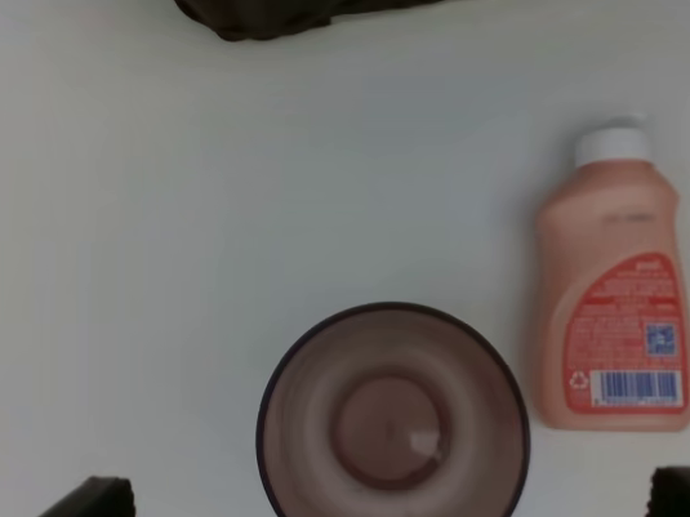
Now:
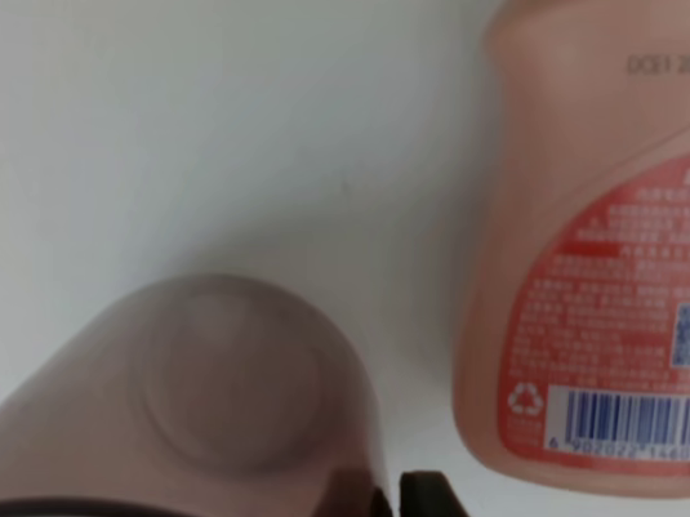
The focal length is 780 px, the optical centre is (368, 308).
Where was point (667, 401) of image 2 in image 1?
[648, 373]
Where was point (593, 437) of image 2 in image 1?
[616, 395]
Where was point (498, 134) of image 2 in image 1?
[537, 270]
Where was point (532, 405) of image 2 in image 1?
[582, 382]
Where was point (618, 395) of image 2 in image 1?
[624, 371]
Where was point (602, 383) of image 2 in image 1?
[616, 366]
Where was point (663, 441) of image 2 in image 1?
[650, 395]
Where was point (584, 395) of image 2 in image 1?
[608, 373]
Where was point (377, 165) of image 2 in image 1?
[475, 289]
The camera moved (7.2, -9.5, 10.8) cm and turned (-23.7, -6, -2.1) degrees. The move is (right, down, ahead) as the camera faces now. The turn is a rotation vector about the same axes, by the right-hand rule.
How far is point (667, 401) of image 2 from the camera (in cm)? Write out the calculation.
In image 1: (648, 373)
Lens distortion: small
Without the rotation = (648, 373) rotated by (23.7, 6, 2.1) degrees = (766, 49)
Parallax in y = 49 - 401 = -352 px
Pixels from centre = 49 - 308 = -259 px
Depth = (focal length * move down - pixels from centre * move ahead) / parallax = (780 * (-9.5) - (-259) * 10.8) / (-352) = (-7410 - (-2797.2)) / (-352) = -4612.8 / (-352) = 13.1 cm
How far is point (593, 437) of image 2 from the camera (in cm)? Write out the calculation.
In image 1: (616, 395)
Lens distortion: small
Without the rotation = (616, 395) rotated by (23.7, 6, 2.1) degrees = (725, 73)
Parallax in y = 73 - 437 = -364 px
Pixels from centre = 73 - 308 = -235 px
Depth = (focal length * move down - pixels from centre * move ahead) / parallax = (780 * (-9.5) - (-235) * 10.8) / (-364) = (-7410 - (-2538)) / (-364) = -4872 / (-364) = 13.4 cm
